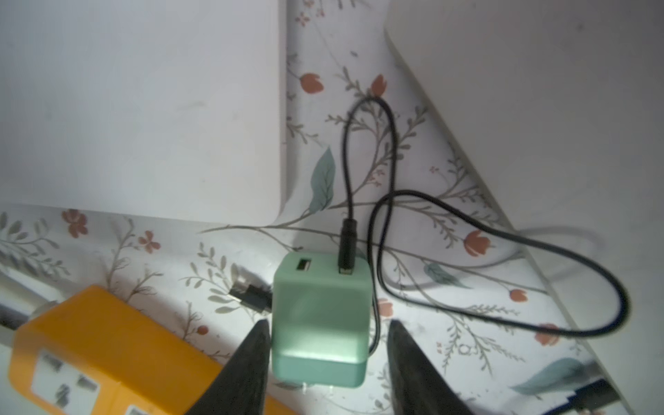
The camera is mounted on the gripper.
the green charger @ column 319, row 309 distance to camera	8.7cm.
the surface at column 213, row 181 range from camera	10.0cm.
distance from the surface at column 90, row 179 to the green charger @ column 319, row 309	12.0cm.
